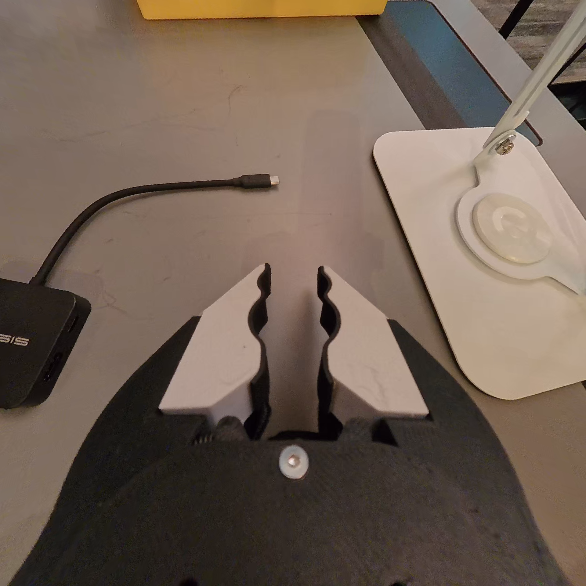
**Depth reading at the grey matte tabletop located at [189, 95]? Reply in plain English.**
I'd say 21.7cm.

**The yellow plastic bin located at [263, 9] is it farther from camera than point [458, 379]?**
Yes.

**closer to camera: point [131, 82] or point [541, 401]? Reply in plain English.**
Point [541, 401], by the look of it.

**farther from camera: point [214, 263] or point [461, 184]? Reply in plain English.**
Point [461, 184] is the farther one.

